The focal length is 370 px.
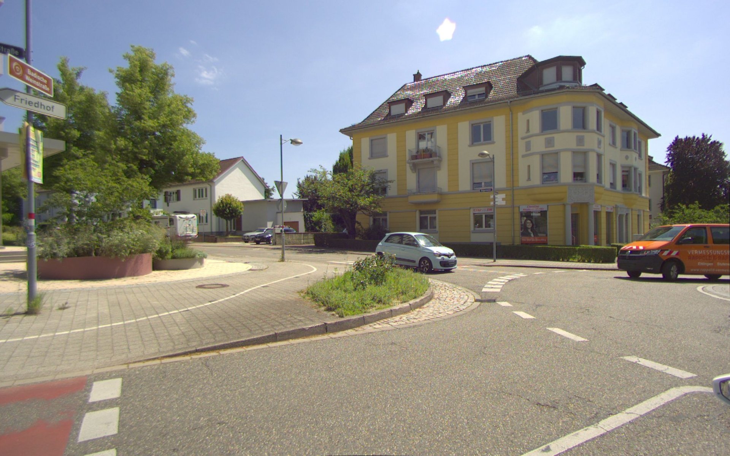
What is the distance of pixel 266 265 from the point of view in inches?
542

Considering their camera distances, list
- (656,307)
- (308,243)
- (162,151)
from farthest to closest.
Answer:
(308,243), (162,151), (656,307)

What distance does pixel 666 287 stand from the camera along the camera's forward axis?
1006 cm

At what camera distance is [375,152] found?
1343 inches

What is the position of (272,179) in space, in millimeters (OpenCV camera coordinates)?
(-4414, -2264, 17341)

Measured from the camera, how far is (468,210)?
29708mm

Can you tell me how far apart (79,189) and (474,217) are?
29.8 metres

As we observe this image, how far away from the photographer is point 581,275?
13074mm

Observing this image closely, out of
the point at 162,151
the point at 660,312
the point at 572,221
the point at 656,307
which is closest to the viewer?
the point at 660,312

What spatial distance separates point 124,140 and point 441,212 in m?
22.5

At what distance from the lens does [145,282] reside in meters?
9.24

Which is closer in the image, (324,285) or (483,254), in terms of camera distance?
(324,285)

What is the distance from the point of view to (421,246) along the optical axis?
14.9m

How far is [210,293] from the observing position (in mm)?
7866

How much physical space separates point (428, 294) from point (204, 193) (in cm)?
4278

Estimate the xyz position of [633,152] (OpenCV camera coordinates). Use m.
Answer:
(23.74, -6.72, 33.45)

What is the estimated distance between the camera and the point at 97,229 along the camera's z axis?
11.2 metres

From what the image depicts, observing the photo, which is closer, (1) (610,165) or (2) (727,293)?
(2) (727,293)

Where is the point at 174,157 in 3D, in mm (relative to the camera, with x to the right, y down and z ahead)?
(-11983, -4338, 23208)

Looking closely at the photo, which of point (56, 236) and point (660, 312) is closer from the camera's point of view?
point (660, 312)

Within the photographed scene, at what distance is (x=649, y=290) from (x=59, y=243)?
15.4 metres

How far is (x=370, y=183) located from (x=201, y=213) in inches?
1034

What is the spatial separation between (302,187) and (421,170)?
400 inches
